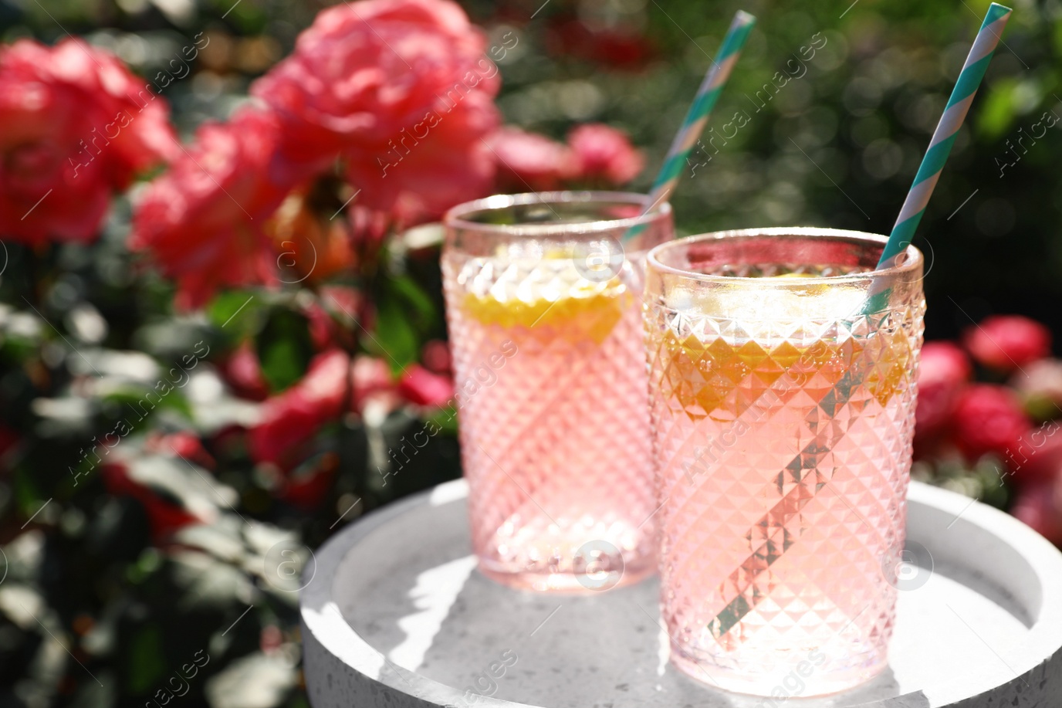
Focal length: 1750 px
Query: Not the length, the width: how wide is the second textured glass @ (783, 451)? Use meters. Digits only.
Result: 0.075
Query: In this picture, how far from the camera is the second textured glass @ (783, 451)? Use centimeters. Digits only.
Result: 51.2
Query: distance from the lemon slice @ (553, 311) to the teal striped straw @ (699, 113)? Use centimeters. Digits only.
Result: 8.2
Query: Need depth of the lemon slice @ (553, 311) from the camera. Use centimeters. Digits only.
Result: 59.4
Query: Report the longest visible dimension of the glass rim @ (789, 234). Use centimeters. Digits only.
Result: 8.4
